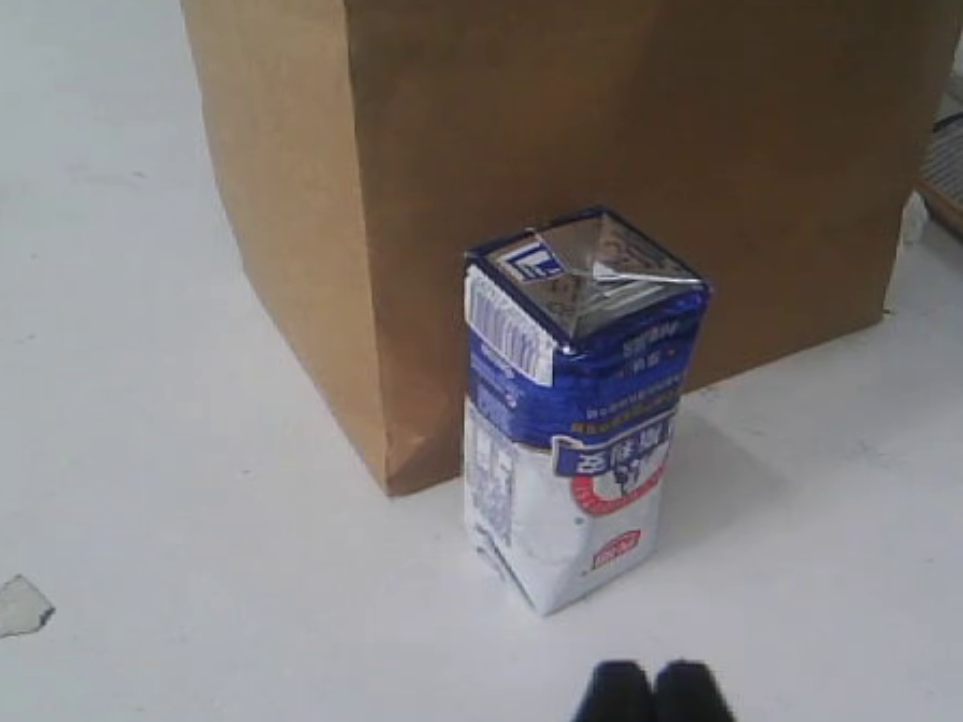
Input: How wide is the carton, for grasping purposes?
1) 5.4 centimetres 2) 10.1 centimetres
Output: 1
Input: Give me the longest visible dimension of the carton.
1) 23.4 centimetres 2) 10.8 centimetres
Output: 2
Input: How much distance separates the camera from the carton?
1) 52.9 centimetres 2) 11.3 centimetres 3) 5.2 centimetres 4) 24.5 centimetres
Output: 4
